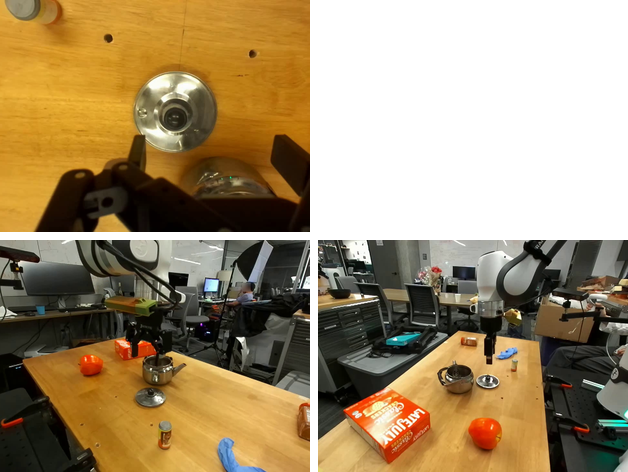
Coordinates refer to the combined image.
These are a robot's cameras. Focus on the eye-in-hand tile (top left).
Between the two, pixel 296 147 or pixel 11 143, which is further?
pixel 11 143

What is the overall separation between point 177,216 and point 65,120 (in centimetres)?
24.1

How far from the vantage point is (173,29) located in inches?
10.10

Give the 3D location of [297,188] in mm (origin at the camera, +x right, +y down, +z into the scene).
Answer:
(80, 41, 129)

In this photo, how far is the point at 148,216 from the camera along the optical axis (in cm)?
9.6

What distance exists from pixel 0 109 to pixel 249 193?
0.950ft

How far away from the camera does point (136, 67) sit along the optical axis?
0.269m

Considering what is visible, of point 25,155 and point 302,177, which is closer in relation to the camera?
point 302,177

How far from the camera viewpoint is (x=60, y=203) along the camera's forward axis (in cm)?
9.0

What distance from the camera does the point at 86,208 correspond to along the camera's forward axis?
98mm

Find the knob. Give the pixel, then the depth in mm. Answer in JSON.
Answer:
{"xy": [175, 119], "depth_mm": 253}

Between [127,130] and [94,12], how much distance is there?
136mm

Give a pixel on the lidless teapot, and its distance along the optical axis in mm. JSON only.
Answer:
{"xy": [227, 176], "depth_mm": 237}

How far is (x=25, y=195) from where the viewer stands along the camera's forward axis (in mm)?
317

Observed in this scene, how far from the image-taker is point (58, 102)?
0.930ft

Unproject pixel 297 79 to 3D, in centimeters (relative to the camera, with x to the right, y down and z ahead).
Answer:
(16.4, -4.2, 26.5)

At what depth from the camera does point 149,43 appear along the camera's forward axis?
0.857 feet

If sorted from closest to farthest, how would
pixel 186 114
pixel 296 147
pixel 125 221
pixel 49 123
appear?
1. pixel 125 221
2. pixel 296 147
3. pixel 186 114
4. pixel 49 123

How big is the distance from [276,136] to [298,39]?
160mm
